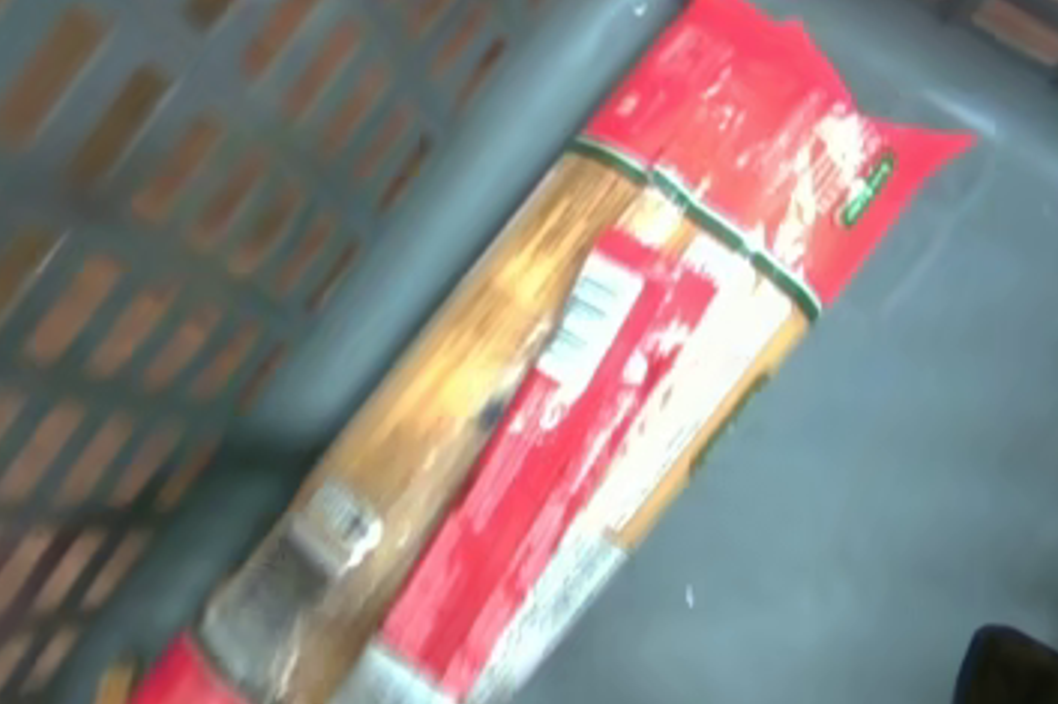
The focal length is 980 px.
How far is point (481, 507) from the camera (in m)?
0.25
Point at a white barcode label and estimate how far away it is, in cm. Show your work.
Location: (609, 286)
Edge pixels: (560, 381), (618, 265)
Size in the image = √((618 - 560)² + (381 - 265)²) = 130 px
Real size ≈ 3.4 cm
Depth = focal length · real size / size in the image = 980 · 3.4 / 130 = 25.6 cm
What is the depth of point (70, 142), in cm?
17.1
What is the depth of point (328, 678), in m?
0.26
